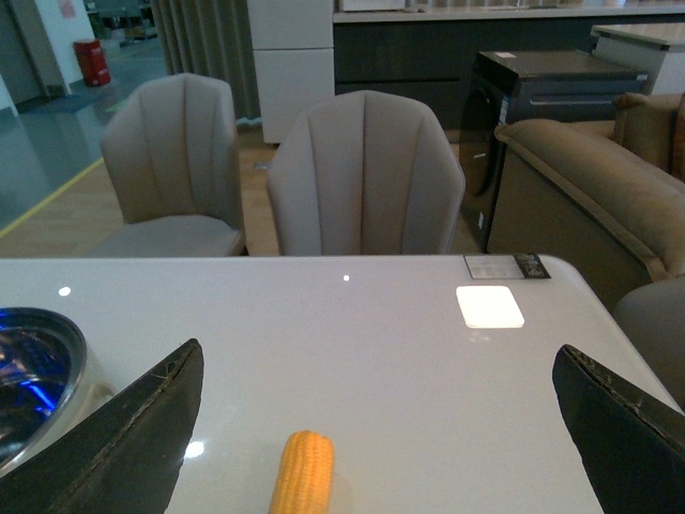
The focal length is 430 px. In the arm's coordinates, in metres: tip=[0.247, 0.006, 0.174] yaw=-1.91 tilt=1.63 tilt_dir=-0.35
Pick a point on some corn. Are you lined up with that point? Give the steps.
Corn: pixel (302, 471)
Going straight down, the gripper lands: below the image
Error right in the image ≈ -0.053 m
Error up in the image ≈ 0.173 m
Image right, in the arm's axes = (cos(yaw), sin(yaw)) = (cos(-1.91), sin(-1.91)) = (-0.333, -0.943)
Image up, in the arm's axes = (-sin(yaw), cos(yaw)) = (0.943, -0.333)
Move = error right × image right + error up × image up = -0.053 × (-0.333, -0.943) + 0.173 × (0.943, -0.333) = (0.181, -0.008) m
Target = tip + move = (0.247, 0.006) + (0.181, -0.008) = (0.428, -0.002) m
Length of the move = √(0.181² + (-0.008)²) = 0.181 m
Lined up (within 0.02 m)? 0.181 ≥ 0.02, so no
